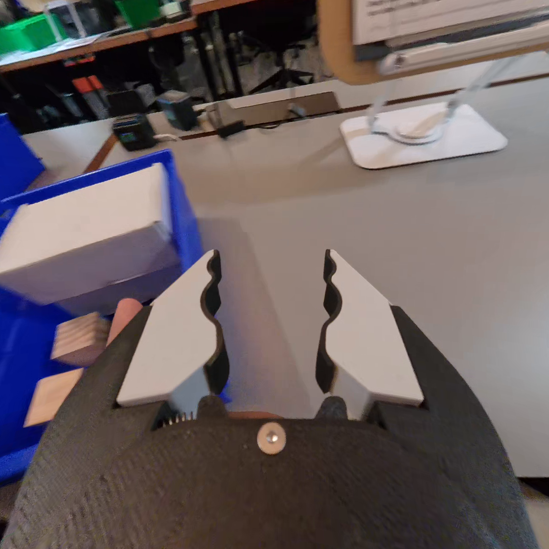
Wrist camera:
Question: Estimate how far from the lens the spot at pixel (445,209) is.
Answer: around 0.32 m

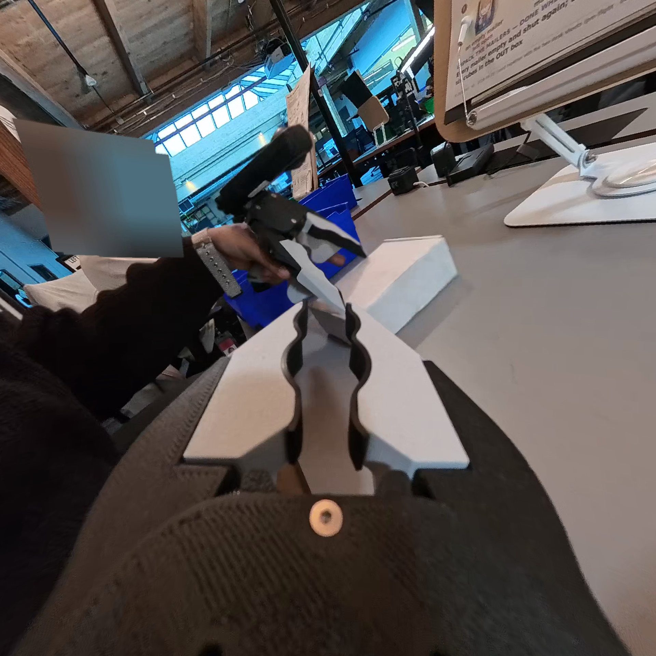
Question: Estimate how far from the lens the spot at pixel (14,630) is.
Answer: around 0.16 m

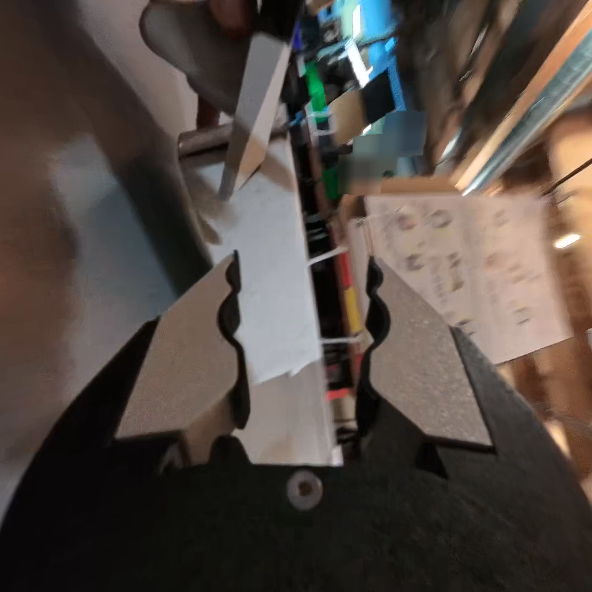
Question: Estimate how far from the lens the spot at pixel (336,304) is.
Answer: around 2.02 m

